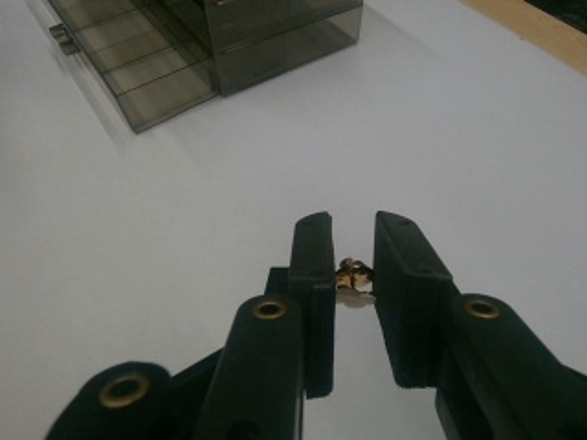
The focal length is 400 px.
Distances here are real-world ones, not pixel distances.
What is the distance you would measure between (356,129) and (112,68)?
0.658ft

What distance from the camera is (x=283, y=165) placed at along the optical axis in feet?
0.864

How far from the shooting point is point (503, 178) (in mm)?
254

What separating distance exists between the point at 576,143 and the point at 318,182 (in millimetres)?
187

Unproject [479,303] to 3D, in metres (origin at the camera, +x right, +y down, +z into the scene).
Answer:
(0.034, 0.015, 0.070)

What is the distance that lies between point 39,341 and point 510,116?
1.084 ft

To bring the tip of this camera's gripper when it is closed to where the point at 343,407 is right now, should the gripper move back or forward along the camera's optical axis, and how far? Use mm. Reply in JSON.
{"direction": "forward", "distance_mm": 65}

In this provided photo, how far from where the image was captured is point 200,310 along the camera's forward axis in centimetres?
20.6

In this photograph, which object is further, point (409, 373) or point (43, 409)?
point (43, 409)

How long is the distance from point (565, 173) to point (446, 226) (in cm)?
9.9

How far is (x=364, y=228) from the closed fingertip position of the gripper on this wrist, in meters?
0.124

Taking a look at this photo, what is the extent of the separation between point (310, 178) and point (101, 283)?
0.135 metres

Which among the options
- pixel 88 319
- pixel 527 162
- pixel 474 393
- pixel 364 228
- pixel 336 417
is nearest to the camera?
pixel 474 393

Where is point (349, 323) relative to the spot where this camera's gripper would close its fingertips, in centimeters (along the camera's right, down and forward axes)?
(1.5, 4.4, 8.8)

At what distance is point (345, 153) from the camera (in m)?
0.269

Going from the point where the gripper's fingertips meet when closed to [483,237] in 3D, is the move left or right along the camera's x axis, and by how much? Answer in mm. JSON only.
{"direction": "right", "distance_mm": 98}

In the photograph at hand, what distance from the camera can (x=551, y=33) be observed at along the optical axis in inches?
15.35

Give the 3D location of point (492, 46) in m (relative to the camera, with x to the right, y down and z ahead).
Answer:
(0.175, -0.153, 0.343)

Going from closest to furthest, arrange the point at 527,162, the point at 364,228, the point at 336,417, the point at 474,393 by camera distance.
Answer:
the point at 474,393 < the point at 336,417 < the point at 364,228 < the point at 527,162

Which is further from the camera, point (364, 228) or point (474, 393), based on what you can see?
point (364, 228)

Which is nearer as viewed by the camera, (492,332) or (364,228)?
(492,332)

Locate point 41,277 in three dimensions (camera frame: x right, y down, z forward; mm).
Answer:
(-136, 31, 219)

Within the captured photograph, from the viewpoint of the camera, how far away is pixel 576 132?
27.8cm

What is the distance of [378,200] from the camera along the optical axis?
0.245 metres

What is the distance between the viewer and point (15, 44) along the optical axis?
0.345 metres

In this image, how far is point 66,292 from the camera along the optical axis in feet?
0.701

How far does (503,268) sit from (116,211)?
0.745 ft
